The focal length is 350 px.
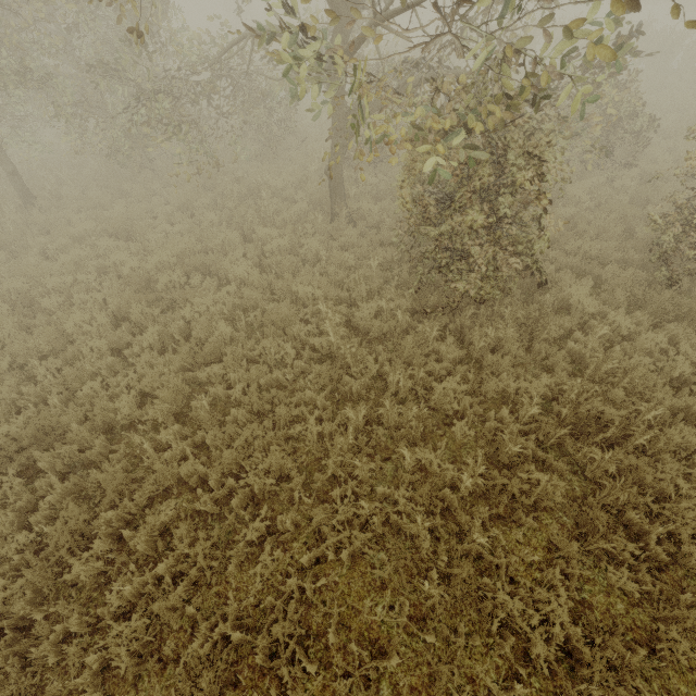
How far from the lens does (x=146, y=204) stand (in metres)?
10.7

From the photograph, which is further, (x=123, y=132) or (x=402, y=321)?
(x=123, y=132)

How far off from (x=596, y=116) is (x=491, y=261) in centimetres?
498

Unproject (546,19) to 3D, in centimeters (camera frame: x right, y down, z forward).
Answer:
(172, -285, 302)

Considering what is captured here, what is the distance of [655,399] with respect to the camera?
5.50 m

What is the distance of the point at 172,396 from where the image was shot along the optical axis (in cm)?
596

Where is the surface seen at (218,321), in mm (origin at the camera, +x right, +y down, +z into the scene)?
(-2788, -572, 7465)

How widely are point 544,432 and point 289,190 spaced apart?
9.42 meters

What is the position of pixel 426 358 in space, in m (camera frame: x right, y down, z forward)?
(1.44, 0.19, 6.36)

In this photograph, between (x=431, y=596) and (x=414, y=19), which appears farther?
(x=414, y=19)

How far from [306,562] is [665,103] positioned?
67.2ft

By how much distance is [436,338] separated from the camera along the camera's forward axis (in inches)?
277

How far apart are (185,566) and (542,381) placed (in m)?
5.93

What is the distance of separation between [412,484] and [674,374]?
4.82 meters

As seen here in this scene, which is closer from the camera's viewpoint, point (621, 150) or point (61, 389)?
point (61, 389)

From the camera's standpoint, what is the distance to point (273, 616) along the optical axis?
4.11 m

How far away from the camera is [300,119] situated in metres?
14.9

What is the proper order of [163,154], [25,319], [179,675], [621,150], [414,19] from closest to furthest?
[179,675], [25,319], [621,150], [163,154], [414,19]

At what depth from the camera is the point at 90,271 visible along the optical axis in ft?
27.8

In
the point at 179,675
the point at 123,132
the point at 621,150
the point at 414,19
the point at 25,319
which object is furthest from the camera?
the point at 414,19

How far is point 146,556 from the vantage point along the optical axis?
4.80m

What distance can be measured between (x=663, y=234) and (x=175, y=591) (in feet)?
35.6

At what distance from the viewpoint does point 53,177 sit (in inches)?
481
